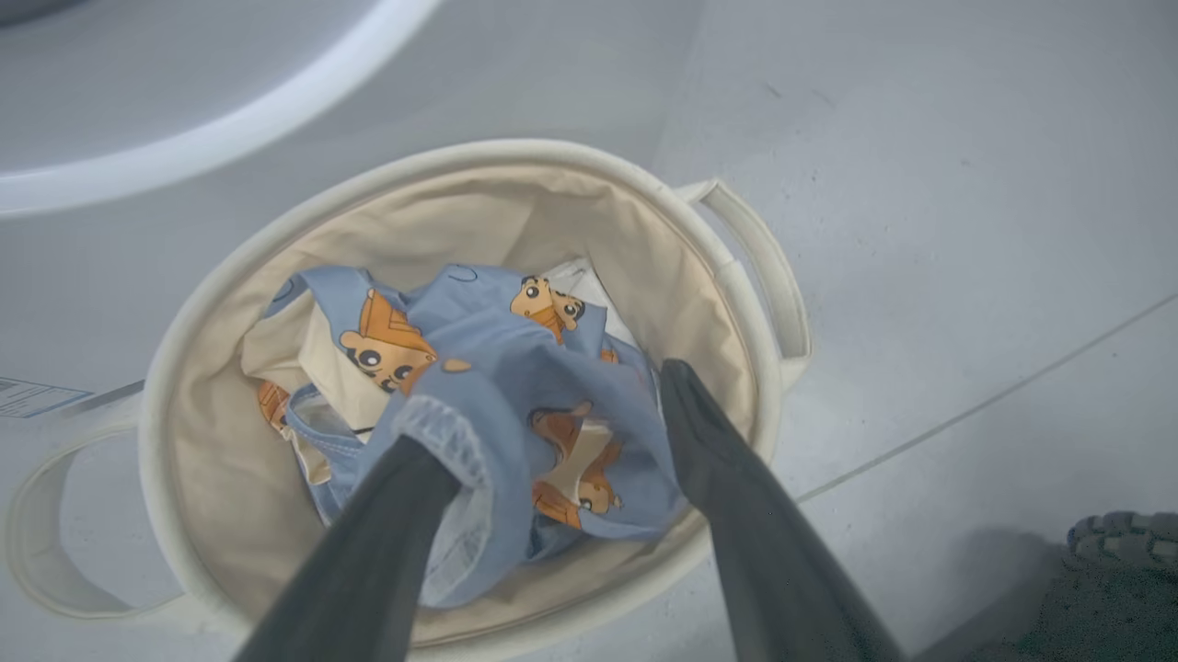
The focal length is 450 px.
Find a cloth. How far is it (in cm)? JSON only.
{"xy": [558, 421], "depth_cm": 22.9}
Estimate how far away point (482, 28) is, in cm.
20.4
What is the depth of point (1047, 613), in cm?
37.3
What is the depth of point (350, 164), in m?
0.254
